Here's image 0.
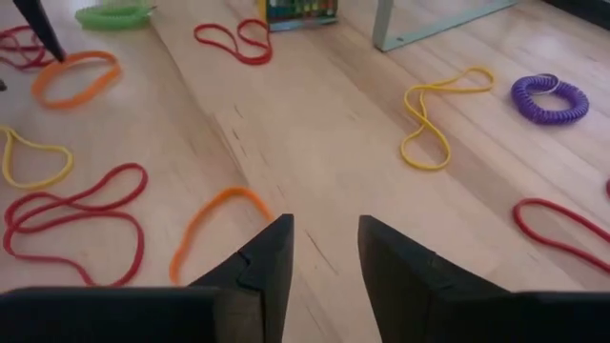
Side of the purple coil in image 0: right.
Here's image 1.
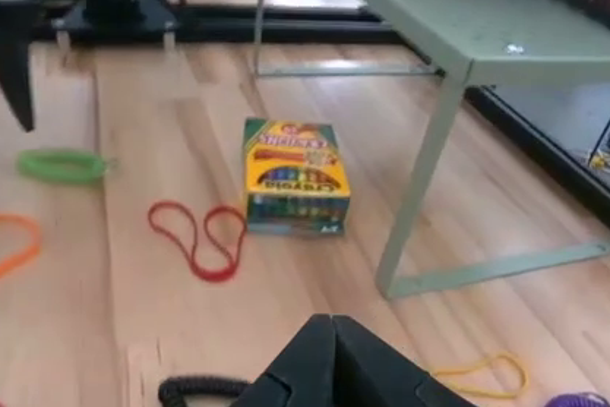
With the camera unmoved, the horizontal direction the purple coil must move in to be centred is left.
